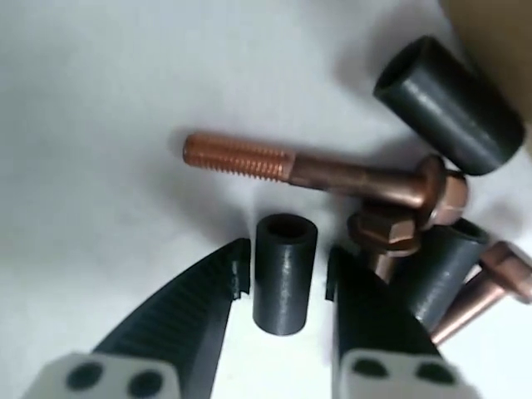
Prompt: Sliding a ruler held flat across the picture from its top edge downward, which of the long copper bolt at (316,170) or the upright black sleeve at (284,273) does the ruler reach first?
Response: The long copper bolt

Prompt: If you cropped rows off the bottom of the photo one at a time, which of the upright black sleeve at (284,273) or the long copper bolt at (316,170) would disappear first?
Response: The upright black sleeve

